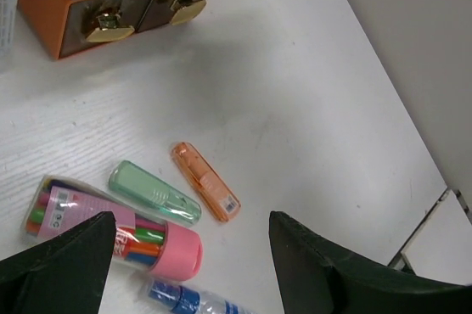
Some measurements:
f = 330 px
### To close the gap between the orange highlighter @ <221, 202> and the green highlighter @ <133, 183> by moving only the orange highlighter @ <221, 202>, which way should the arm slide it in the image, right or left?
left

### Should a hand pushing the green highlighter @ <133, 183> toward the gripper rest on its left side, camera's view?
yes

